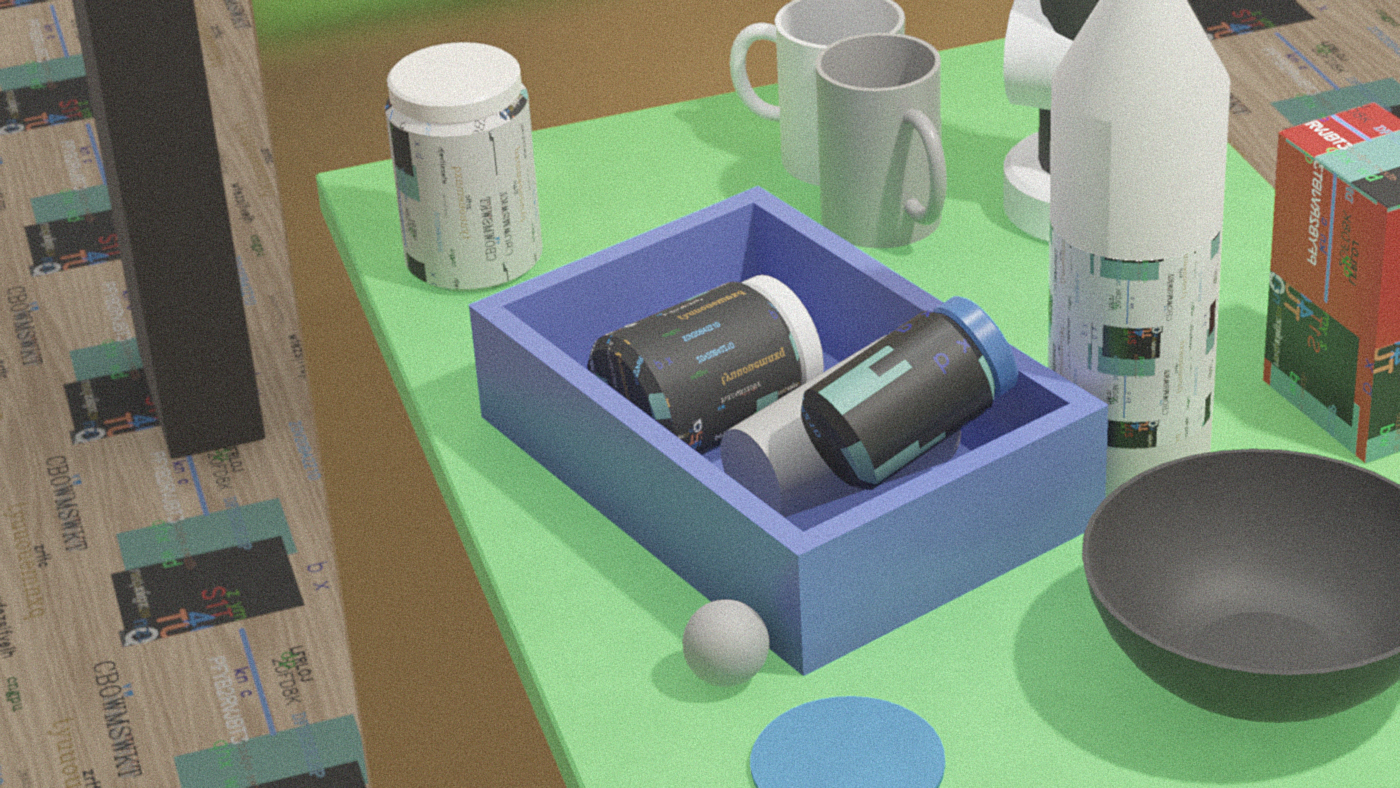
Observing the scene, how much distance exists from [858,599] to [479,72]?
0.45 metres

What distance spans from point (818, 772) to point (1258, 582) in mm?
258

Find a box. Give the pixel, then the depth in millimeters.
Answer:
(1338, 278), 1550 millimeters

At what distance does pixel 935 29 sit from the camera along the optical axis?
214.1cm

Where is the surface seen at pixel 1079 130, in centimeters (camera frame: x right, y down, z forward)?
(18.7, -13.0, 144.6)

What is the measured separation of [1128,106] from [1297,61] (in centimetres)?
264.5

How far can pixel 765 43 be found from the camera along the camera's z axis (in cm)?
210.3

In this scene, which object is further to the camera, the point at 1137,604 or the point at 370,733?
the point at 370,733

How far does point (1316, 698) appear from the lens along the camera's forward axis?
134.7cm

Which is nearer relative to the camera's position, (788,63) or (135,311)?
(788,63)

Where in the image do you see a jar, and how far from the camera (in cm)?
[463, 167], 172.2 cm

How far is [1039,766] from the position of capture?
1.39 m

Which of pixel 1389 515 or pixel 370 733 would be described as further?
pixel 370 733

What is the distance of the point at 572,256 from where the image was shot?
1.80 metres

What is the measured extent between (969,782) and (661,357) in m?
0.30

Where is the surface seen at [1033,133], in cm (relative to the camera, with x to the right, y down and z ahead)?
(21.6, -16.9, 190.2)

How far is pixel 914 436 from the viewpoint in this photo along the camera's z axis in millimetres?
1472

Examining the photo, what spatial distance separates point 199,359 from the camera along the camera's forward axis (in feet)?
10.72

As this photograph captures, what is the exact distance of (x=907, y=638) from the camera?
1.48 meters
